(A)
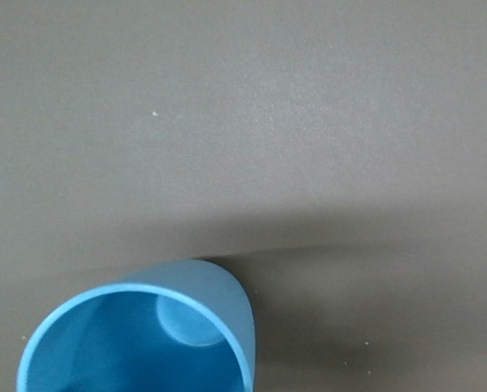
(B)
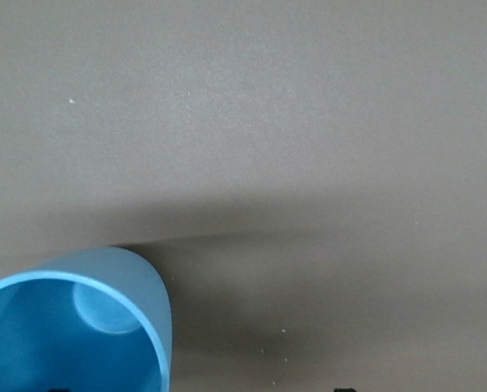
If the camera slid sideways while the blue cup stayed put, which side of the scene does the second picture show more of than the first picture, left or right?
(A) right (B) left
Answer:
A
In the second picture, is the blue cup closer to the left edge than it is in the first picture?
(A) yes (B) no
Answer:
A
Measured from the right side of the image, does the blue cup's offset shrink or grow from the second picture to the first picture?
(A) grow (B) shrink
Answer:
B
